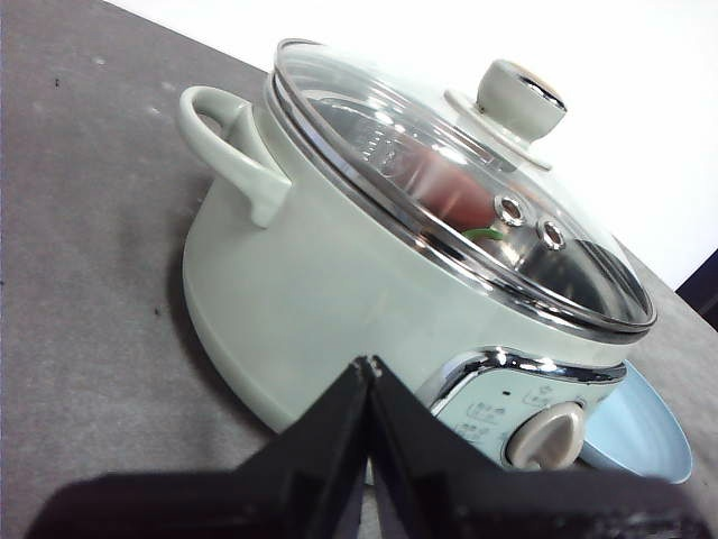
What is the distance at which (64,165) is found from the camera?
1.103 feet

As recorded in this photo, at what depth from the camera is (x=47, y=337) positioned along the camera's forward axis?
0.234 metres

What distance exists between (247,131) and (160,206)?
0.522 feet

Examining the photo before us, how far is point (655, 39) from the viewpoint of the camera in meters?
0.886

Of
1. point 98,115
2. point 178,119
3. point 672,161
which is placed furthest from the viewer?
point 672,161

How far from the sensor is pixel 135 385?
23.9 centimetres

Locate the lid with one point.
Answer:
[449,180]

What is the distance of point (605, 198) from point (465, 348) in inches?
42.62

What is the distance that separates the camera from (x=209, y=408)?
250 mm

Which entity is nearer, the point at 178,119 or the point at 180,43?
the point at 178,119

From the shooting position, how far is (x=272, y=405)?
0.226 metres

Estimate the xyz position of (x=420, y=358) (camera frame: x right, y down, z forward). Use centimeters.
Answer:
(2.0, 3.4, 19.6)

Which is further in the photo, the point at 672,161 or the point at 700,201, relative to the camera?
the point at 700,201

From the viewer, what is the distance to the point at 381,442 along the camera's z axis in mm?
97

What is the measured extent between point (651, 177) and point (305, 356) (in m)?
1.156

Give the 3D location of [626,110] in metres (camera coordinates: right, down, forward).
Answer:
(0.492, -0.303, 0.973)

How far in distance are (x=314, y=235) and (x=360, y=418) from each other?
105mm

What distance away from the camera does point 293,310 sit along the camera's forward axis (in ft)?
0.686
